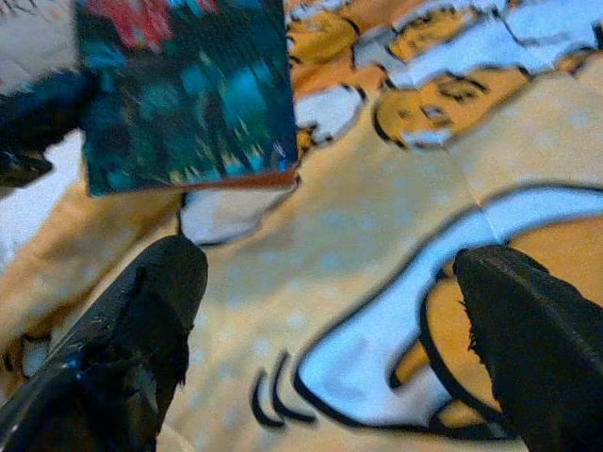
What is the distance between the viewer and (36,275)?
0.354 meters

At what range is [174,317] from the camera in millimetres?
80

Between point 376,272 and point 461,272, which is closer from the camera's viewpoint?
point 461,272

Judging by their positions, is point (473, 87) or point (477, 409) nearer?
point (477, 409)

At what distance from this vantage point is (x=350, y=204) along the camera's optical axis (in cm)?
27.2

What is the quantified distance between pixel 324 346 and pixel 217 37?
0.606 ft

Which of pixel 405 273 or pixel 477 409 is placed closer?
pixel 477 409

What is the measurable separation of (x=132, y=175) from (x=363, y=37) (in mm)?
410

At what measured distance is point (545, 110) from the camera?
25.9cm

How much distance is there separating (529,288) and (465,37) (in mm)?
400

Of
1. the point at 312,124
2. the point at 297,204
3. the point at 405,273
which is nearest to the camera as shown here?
the point at 405,273

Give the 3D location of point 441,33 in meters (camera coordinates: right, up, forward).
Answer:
(0.158, 0.214, 0.422)

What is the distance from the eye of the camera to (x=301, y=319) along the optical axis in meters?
0.225

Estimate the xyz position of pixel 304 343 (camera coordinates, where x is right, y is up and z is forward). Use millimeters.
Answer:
(3, -67, 215)

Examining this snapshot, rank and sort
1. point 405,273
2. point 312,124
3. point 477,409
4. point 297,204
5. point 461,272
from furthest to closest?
point 312,124
point 297,204
point 405,273
point 477,409
point 461,272

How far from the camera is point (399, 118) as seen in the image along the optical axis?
0.332 m

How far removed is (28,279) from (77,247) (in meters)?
0.053

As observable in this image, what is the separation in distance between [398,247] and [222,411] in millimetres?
140

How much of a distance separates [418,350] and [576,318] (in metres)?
0.128

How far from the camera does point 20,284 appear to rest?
355 millimetres

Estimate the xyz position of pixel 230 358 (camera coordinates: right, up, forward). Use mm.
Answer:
(-43, -82, 235)

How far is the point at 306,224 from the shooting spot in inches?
10.94

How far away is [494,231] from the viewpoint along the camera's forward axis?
0.207m
